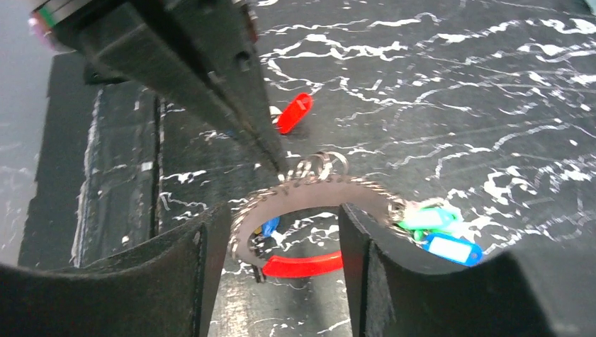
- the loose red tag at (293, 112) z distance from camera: 0.307m.
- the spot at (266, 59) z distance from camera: 0.360m.
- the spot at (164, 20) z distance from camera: 0.117m.
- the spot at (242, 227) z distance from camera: 0.217m.
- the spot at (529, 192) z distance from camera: 0.284m.
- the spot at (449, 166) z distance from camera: 0.298m.
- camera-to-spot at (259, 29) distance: 0.379m.
